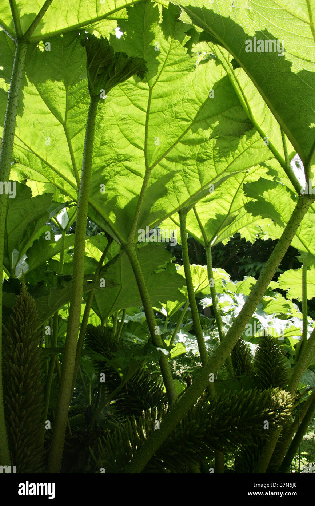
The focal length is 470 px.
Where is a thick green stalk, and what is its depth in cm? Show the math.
Pixel: (76, 296)
Edges: (56, 470), (96, 96)
Apparent size = √((96 - 56)² + (470 - 96)²) = 376 px
Actual size ≈ 123.2 cm
Distance from the camera = focal length · actual size / apparent size = 470 · 123.2 / 376 = 154.0 cm
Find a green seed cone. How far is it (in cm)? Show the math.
Pixel: (24, 387)
Edges: (22, 284), (27, 472)
Apparent size = √((27 - 22)² + (472 - 284)²) = 188 px
Actual size ≈ 56.4 cm
Distance from the camera = focal length · actual size / apparent size = 470 · 56.4 / 188 = 141.0 cm
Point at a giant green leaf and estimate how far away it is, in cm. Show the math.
Pixel: (223, 212)
Edges: (177, 234), (265, 176)
Apparent size = √((265 - 177)² + (234 - 176)²) = 105 px
Actual size ≈ 59.3 cm
Distance from the camera = focal length · actual size / apparent size = 470 · 59.3 / 105 = 265.4 cm
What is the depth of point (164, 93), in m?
1.957
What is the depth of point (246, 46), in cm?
169.0
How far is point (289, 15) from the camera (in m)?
1.613
